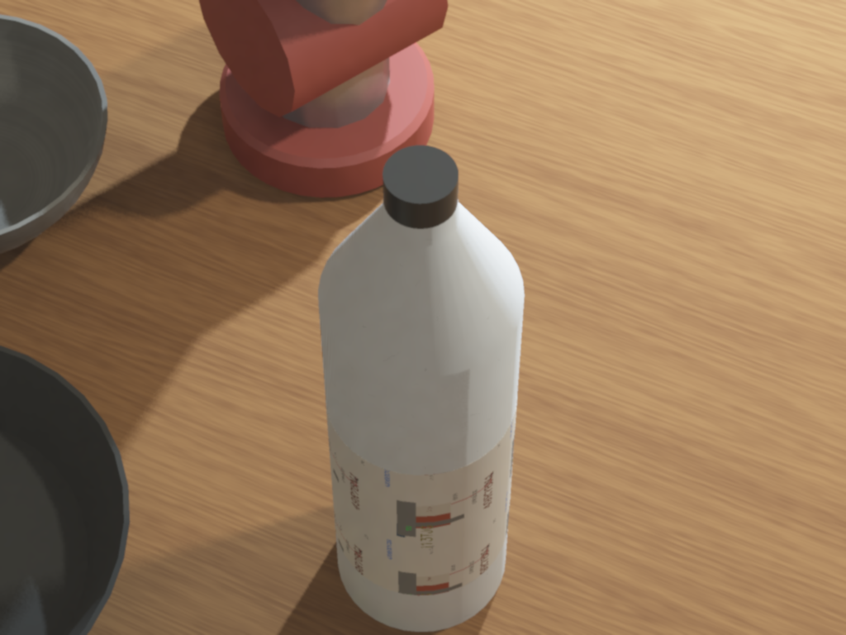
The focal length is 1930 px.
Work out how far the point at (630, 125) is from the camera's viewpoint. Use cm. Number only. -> 118.8
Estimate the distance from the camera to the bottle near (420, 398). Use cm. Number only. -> 81.2
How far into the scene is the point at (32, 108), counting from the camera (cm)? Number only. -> 117.6
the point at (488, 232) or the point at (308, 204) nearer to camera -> point at (488, 232)
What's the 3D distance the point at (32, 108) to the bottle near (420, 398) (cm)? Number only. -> 46.3
